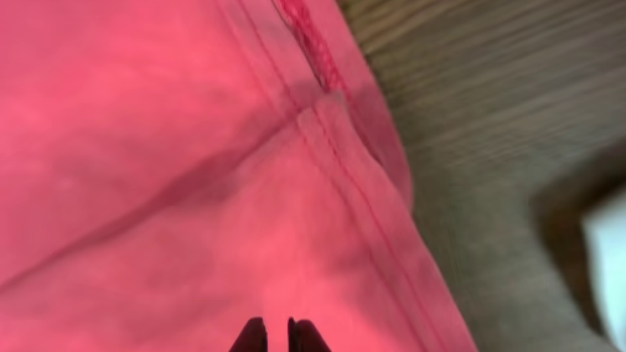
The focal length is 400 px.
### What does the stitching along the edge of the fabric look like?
It runs along the edge in two roughly parallel lines.

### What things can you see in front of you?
Pinkish-red fabric, a brownish wood-grain surface, a blurry whitish object and two dark gripper tips.

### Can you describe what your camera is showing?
A piece of pinkish-red cloth with stitched edges lies on a brownish wood-grain surface, with a blurry pale object at the right and your dark gripper tips at the bottom.

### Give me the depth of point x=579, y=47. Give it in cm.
About 11.7 centimetres.

